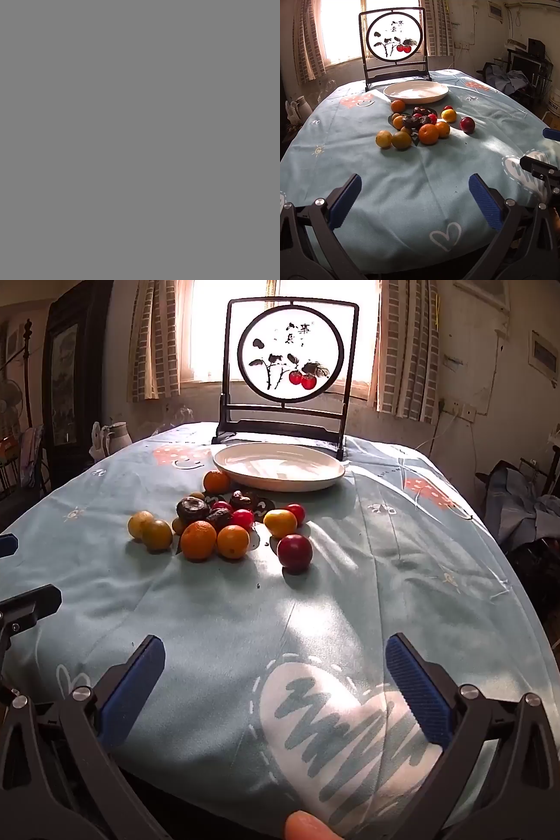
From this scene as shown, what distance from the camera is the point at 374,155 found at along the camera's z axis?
0.896 ft

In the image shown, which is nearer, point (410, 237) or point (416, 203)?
point (410, 237)

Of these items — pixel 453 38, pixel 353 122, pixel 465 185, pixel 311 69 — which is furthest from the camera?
pixel 453 38

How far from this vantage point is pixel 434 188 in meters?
0.204

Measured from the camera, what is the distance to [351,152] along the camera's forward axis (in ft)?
0.922

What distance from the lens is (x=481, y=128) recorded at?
32.5cm

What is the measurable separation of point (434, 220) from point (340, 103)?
56.0 cm

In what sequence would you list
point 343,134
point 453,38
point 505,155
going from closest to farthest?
point 505,155 → point 343,134 → point 453,38

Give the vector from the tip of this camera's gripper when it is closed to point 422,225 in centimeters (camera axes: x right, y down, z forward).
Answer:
(1.0, 8.1, 1.7)

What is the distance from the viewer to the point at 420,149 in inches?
11.13

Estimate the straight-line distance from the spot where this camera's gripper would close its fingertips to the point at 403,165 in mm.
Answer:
124

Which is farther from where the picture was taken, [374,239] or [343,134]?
[343,134]

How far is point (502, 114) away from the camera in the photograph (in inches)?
14.33

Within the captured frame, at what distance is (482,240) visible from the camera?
0.128 metres

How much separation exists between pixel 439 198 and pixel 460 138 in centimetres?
17.0

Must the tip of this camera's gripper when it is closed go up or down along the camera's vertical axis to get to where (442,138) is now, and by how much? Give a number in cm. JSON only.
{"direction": "up", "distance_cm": 3.5}

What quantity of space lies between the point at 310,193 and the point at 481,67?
1806mm

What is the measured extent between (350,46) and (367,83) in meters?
0.797

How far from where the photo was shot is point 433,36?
899 millimetres

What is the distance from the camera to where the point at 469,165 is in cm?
24.2

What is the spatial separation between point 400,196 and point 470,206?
10.9cm

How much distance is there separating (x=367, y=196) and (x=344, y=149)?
15.4cm

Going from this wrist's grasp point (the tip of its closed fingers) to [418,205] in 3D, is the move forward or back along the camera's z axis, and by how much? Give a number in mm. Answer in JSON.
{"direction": "forward", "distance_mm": 45}

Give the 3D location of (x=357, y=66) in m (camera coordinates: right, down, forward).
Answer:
(-0.612, -0.730, 1.057)

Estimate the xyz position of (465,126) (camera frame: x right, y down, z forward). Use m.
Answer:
(0.112, -0.033, 0.314)

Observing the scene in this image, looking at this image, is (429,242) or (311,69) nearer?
(429,242)

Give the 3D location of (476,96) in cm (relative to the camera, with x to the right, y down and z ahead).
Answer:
(23.1, -17.7, 48.7)
